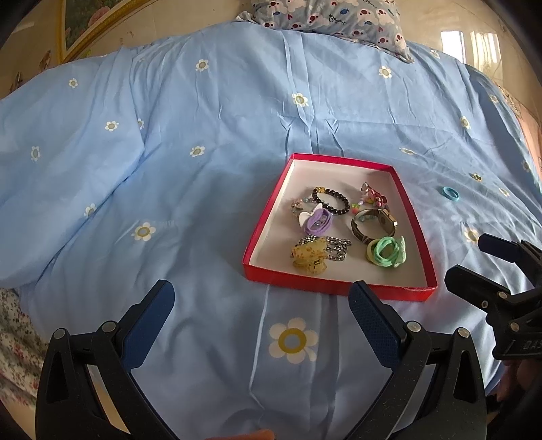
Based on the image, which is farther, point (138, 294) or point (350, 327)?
point (138, 294)

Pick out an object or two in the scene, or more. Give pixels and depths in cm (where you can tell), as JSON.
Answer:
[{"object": "metal watch", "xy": [374, 222], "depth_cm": 26.5}, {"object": "floral cloth", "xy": [13, 334]}, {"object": "patterned pillow", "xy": [325, 17]}, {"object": "light blue ring", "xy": [449, 193]}, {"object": "purple band", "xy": [317, 222]}, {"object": "black bead bracelet", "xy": [332, 200]}]

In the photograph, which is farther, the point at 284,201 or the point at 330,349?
the point at 284,201

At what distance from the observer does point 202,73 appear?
19.82 inches

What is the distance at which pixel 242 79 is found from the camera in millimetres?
494

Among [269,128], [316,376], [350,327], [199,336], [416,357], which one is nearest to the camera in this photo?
[416,357]

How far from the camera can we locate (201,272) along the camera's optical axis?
25.0 centimetres

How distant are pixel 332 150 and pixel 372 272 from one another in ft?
1.098

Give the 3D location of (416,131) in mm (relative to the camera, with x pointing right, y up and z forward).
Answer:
(449, 266, 440)

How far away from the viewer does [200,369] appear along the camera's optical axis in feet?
0.529

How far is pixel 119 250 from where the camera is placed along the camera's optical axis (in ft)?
1.015

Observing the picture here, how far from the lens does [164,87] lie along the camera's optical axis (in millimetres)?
535

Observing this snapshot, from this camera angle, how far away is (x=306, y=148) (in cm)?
49.2

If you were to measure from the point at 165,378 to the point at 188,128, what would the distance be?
2.060 ft

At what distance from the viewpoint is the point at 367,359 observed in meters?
0.134

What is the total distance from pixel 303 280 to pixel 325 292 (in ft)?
0.094

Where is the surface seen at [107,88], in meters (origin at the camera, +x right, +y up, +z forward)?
(-0.561, 0.490, 0.486)

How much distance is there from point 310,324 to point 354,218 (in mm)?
154
